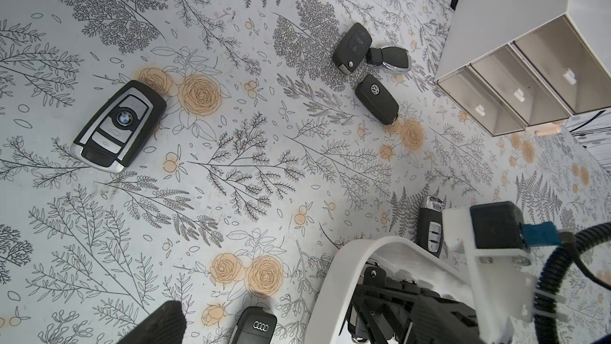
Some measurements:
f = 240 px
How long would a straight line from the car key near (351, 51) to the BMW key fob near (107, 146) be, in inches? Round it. 11 inches
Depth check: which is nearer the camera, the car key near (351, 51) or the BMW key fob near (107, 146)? the BMW key fob
